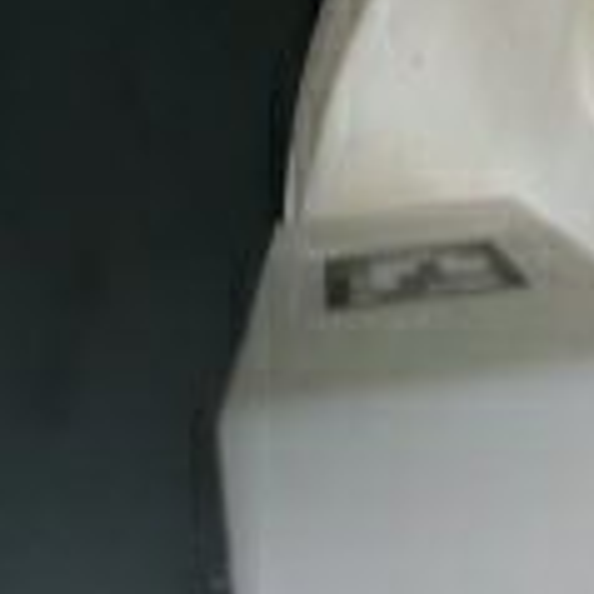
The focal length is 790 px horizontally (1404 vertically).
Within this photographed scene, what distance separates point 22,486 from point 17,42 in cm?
4.9

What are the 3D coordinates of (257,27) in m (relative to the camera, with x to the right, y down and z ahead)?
(-0.007, -0.027, 0.145)

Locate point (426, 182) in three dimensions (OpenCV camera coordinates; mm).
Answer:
(24, -12, 144)

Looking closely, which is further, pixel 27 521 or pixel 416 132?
pixel 27 521

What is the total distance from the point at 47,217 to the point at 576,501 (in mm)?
112

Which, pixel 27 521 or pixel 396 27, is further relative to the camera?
pixel 27 521

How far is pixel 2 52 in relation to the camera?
14.5cm

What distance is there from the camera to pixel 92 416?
0.523ft

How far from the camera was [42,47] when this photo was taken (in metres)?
0.145

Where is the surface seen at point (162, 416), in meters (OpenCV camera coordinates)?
(-0.026, 0.013, 0.160)

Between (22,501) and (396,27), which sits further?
(22,501)

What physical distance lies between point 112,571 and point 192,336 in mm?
34

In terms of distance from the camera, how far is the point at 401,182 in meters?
0.143

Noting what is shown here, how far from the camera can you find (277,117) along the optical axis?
5.86 inches

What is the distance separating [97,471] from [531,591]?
113 mm

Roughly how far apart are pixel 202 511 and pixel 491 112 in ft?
0.243

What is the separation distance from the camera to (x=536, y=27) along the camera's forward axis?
0.455 ft

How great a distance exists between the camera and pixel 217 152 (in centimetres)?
15.0

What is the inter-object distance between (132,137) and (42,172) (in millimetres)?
16

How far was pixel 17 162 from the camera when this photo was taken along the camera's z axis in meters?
0.149

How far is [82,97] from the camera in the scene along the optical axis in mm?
147
